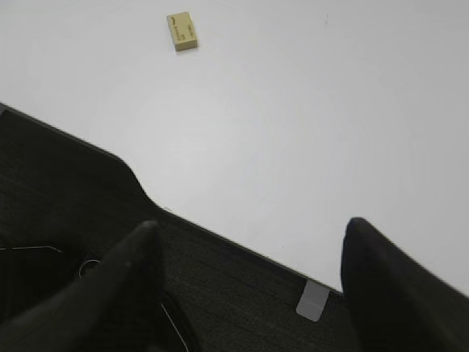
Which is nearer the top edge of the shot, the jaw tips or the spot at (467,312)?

the jaw tips

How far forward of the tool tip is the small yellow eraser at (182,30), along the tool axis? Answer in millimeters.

278 mm

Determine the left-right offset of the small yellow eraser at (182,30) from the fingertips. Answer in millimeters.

61 mm left

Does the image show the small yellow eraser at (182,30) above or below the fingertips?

above

